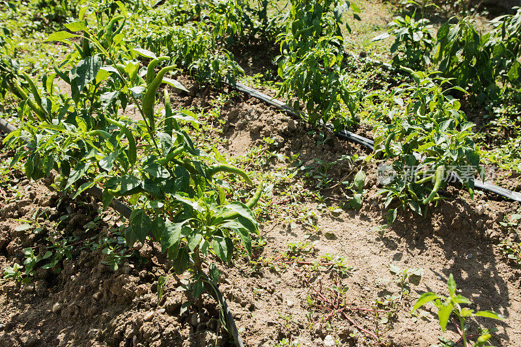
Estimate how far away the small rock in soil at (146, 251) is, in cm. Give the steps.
Edges: (145, 243), (145, 257)
Actual size ≈ 9.4 cm
Size in the image = 257 − 243 = 14 px
Focal length ≈ 430 px
Depth = focal length × actual size ÷ size in the image = 430 × 9.4 ÷ 14 = 288.7 cm
